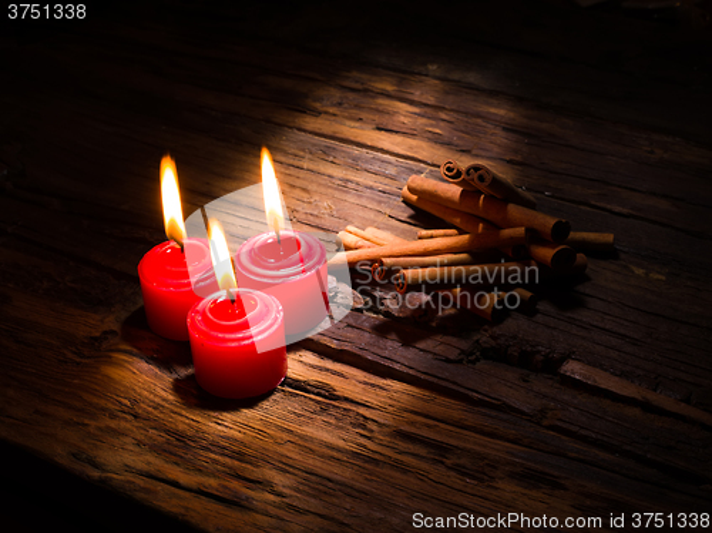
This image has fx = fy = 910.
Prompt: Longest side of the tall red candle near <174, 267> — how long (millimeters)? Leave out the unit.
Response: 73

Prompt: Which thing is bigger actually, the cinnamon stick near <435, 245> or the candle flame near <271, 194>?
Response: cinnamon stick

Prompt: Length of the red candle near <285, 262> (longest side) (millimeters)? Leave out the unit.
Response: 77

